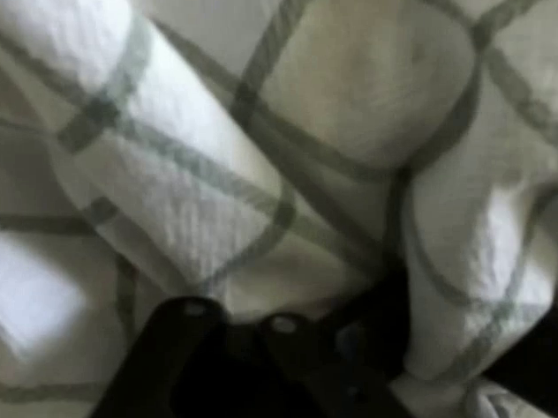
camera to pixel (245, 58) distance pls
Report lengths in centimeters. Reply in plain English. Measured from the camera, pixel (245, 58) is 12.3 cm away.
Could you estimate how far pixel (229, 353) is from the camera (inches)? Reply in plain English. The range from the camera to pixel (229, 353) is 4.6 in.
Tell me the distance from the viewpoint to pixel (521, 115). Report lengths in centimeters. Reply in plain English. The estimated depth of pixel (521, 115) from the camera is 11.3 cm.
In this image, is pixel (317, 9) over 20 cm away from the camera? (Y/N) N
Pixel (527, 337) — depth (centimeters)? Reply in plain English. Relative to the camera, pixel (527, 337) sits at a depth of 12.5 cm.
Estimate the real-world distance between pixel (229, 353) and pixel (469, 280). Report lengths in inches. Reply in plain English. The vector from pixel (229, 353) to pixel (469, 280) has a length of 1.8 in.
